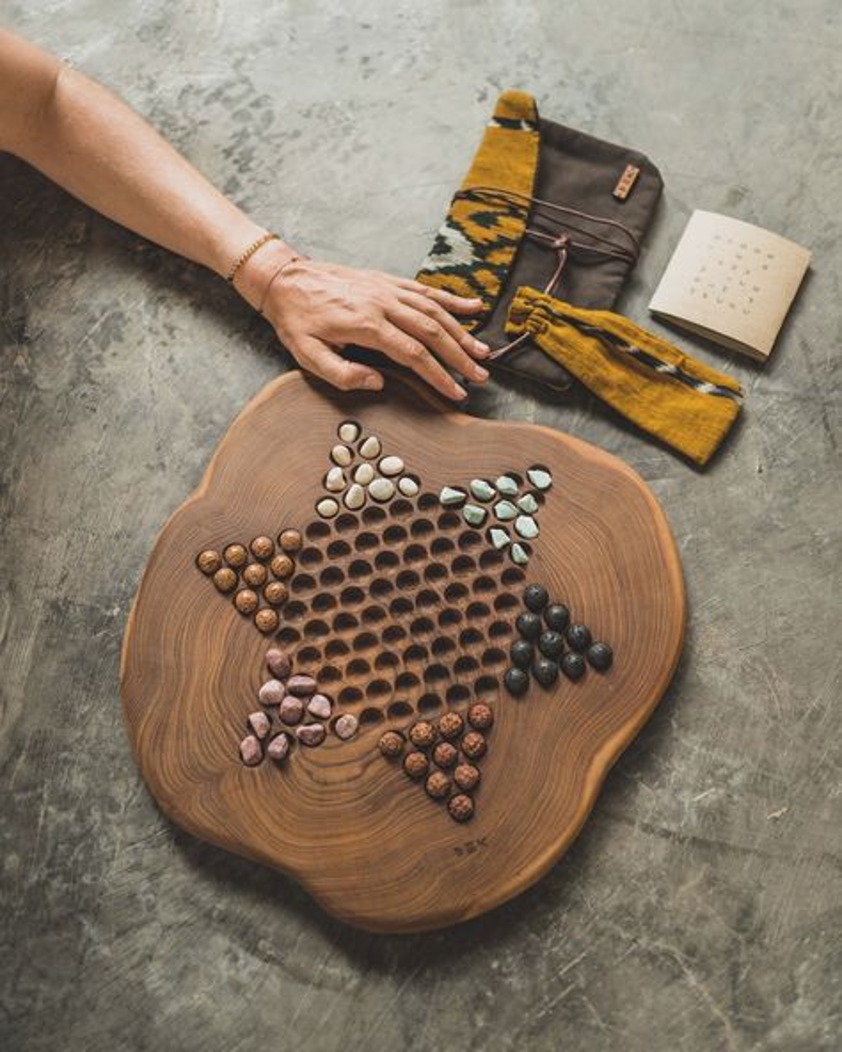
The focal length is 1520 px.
Can you measure the cream notebook at (x=730, y=283) to the fabric pouch at (x=542, y=226)? Tell me briefly.
Best guess: 141 mm.
Give me the width of the fabric pouch at (x=542, y=226), please. Tell me briefly.
Approximately 134 mm.
60 mm wide hole, the cream notebook pass or not
Nope.
Tell me the distance from the viewpoint to the cream notebook. Answer in a sentence.
It's roughly 1068 mm from the lens.
What is the depth value of the fabric pouch at (x=542, y=226)? Tell me briefly.
Somewhere near 1097 mm.
